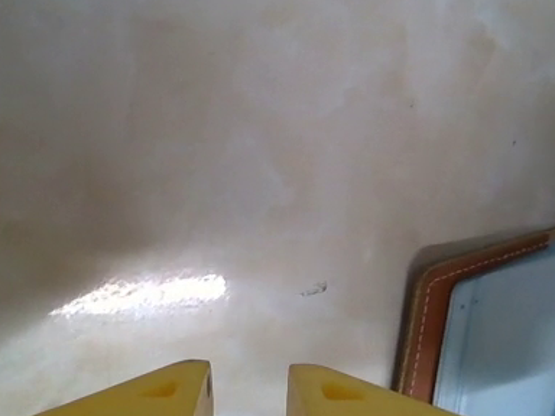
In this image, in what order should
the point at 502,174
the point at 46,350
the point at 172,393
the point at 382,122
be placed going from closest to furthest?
the point at 172,393, the point at 46,350, the point at 382,122, the point at 502,174

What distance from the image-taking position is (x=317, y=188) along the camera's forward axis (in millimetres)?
130

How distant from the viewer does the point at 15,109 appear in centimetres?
9.0

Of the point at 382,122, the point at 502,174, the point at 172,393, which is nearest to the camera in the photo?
the point at 172,393

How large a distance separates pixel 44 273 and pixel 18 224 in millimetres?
11

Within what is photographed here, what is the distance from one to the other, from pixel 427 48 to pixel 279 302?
6.9cm

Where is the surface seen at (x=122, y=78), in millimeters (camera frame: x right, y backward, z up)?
(-27, -98, 23)

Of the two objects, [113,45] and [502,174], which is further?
[502,174]

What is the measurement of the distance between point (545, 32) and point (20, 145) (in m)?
0.137

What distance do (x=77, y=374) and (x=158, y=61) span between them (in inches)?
2.50

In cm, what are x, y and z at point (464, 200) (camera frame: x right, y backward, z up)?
(5.1, -15.9, 0.2)

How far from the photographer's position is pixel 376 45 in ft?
0.413

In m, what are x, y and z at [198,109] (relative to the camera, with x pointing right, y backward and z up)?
(-0.015, -0.108, 0.019)

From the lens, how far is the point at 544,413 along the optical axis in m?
0.205

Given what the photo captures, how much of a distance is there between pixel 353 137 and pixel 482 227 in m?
0.060

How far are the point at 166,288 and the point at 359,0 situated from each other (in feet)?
0.238

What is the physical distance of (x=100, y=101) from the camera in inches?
3.83

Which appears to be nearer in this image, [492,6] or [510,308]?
[492,6]

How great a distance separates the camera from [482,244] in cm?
17.0

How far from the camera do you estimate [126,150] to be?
0.103 metres

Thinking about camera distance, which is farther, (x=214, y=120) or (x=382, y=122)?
(x=382, y=122)

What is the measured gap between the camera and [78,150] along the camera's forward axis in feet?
0.321

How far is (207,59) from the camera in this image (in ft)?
0.346
